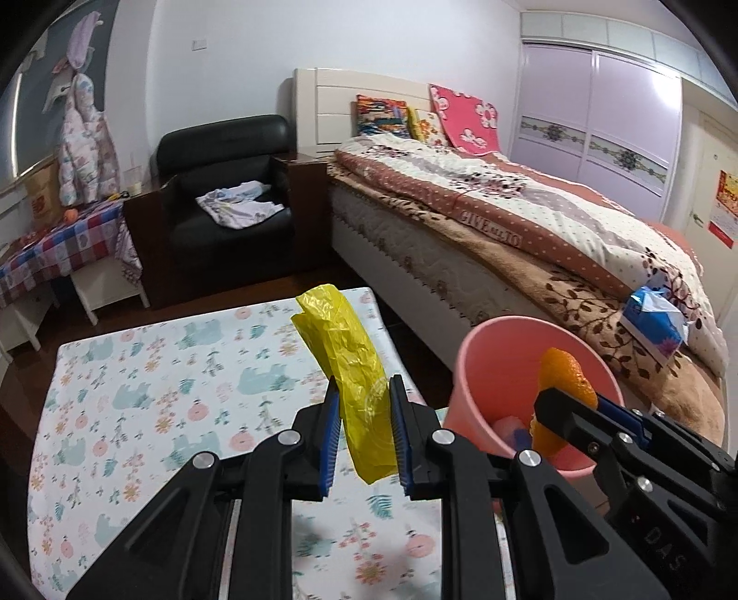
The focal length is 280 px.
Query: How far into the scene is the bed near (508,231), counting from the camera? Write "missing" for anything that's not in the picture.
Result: 56.6 centimeters
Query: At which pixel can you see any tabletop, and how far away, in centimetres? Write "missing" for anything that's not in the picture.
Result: (139,393), 24.2 centimeters
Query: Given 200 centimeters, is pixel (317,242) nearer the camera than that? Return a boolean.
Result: True
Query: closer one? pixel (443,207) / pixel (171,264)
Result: Pixel (443,207)
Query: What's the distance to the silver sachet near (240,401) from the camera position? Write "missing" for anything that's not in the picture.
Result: missing
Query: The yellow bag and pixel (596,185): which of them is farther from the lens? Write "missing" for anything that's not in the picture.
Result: Pixel (596,185)
